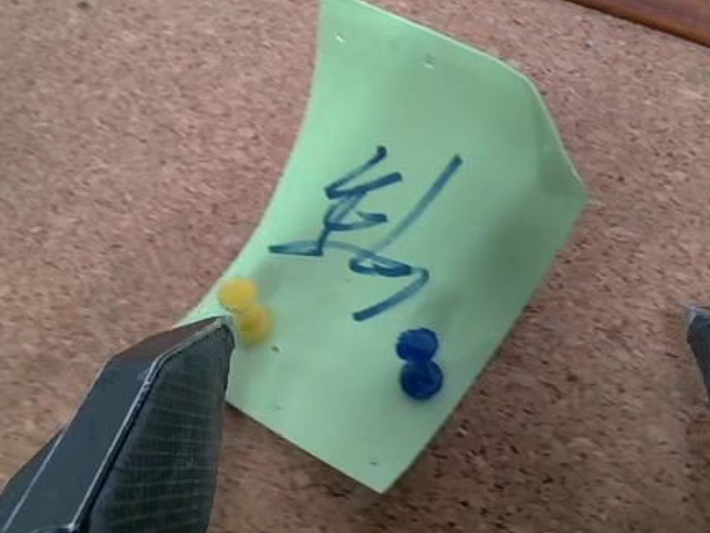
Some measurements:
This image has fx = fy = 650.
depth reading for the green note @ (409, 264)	4.7 inches.
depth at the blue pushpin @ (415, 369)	4.2 inches.
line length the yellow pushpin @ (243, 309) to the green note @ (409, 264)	1.2 inches.
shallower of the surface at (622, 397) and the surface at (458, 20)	The surface at (622, 397).
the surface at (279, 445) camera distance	4.2 inches.
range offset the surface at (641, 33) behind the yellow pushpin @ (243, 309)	1.3 inches.
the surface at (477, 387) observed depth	4.3 inches.
